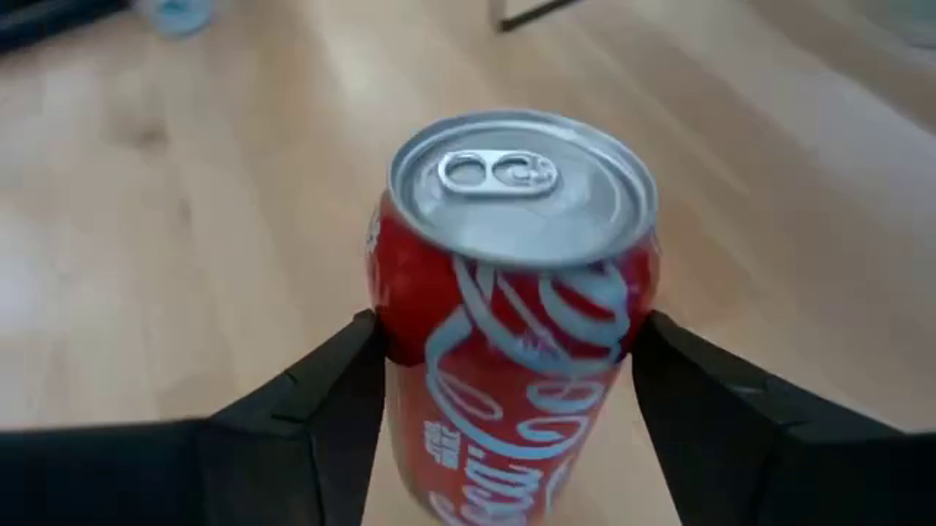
the red can seen at (x=509, y=307) lateral position vs fingertips: left: 0.3 centimetres
the red can seen at (x=509, y=307) vert. offset from the tool axis, wrist cam: up: 2.0 centimetres
depth of the red can seen at (x=509, y=307): 8.1 centimetres
